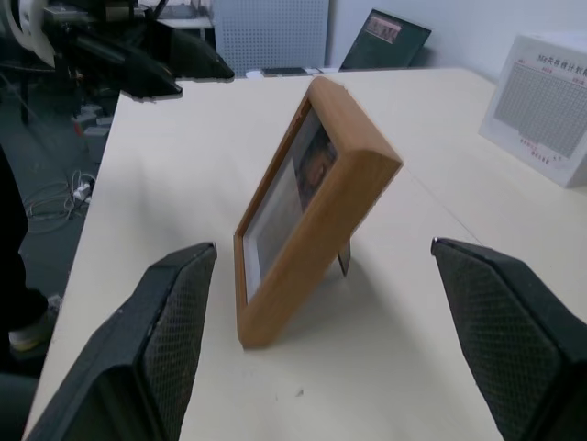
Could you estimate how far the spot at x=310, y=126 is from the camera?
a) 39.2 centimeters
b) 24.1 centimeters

b

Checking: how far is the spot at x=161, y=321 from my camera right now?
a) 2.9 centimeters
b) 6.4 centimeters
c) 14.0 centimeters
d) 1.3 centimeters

b

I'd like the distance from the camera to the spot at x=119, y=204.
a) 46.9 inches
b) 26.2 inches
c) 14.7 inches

c

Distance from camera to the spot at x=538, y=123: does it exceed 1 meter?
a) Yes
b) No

b

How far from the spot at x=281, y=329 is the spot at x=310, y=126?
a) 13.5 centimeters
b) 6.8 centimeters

a

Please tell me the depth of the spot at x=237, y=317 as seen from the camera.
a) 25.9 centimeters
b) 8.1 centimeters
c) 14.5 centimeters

a

